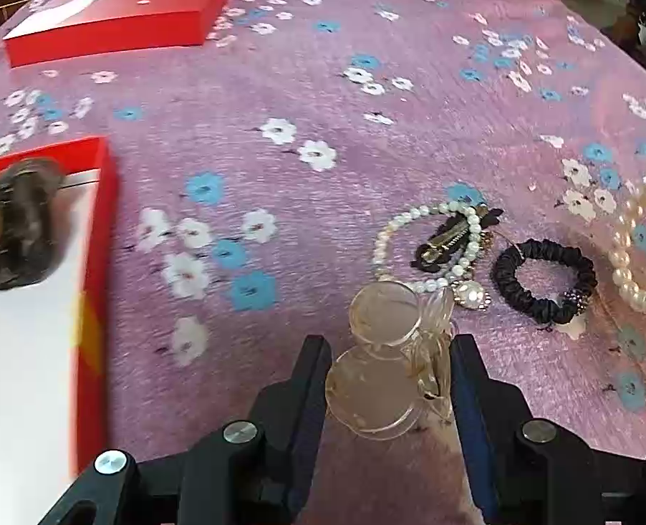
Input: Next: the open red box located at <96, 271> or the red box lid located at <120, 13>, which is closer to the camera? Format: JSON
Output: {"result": "open red box"}
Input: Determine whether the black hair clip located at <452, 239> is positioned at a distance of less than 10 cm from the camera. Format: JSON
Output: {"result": false}
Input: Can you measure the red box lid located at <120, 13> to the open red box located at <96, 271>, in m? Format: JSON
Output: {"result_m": 0.305}
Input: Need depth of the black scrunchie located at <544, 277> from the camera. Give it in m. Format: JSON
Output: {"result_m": 0.209}
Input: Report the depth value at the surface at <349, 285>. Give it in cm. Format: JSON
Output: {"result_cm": 20.4}
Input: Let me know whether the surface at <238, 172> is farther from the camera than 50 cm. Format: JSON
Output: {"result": false}
